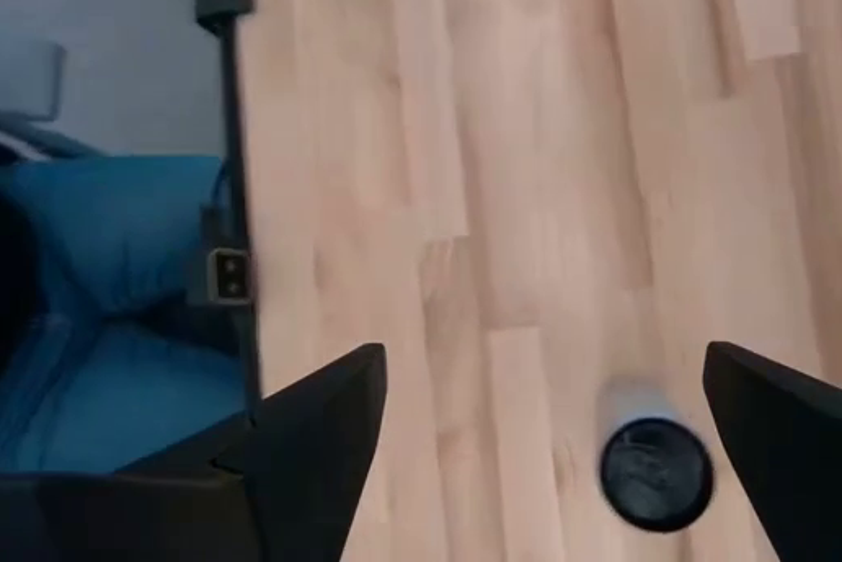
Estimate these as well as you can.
Move the end effector until it points at the canned beverage — how far in each direction, sideways and vertical? In centimetres, please. 6.2 centimetres right, then 12.3 centimetres down
how much further does the gripper need to advance to be level with the canned beverage
In centimetres, please. around 10.5 centimetres
